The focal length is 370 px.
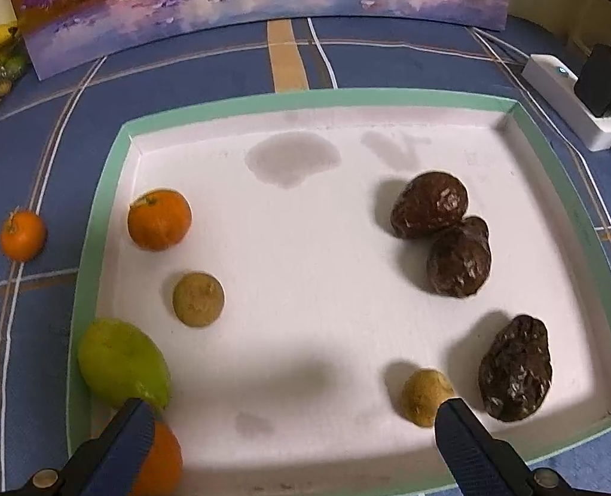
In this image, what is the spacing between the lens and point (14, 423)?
14.6 cm

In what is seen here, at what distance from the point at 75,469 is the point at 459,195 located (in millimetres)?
196

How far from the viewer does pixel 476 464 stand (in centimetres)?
7.4

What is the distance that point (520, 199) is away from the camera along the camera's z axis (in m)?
0.218

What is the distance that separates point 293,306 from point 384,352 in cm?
5.0

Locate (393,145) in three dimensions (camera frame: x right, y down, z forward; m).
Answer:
(0.060, -0.071, 0.239)

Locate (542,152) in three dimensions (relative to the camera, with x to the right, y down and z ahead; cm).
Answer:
(16.7, -7.4, 21.5)

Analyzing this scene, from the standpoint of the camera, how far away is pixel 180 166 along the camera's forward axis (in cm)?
23.2

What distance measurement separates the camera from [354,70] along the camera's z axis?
28.3 centimetres

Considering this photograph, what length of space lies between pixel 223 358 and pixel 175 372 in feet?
0.085

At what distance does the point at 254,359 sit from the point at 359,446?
0.064 m

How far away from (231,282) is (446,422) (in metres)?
0.128

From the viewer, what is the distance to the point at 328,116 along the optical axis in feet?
0.794

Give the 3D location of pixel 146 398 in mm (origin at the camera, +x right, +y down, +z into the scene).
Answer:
(-66, 61, 133)

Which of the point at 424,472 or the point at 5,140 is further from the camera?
the point at 5,140

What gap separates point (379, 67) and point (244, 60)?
0.118 m

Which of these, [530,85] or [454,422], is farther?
[530,85]

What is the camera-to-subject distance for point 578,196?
18.6 centimetres

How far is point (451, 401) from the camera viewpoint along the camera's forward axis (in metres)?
0.096

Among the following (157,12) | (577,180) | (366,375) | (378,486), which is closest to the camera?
(378,486)

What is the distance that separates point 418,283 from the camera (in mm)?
187

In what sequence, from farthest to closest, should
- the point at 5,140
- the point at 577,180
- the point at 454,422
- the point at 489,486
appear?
the point at 5,140
the point at 577,180
the point at 454,422
the point at 489,486

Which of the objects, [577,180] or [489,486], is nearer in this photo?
[489,486]
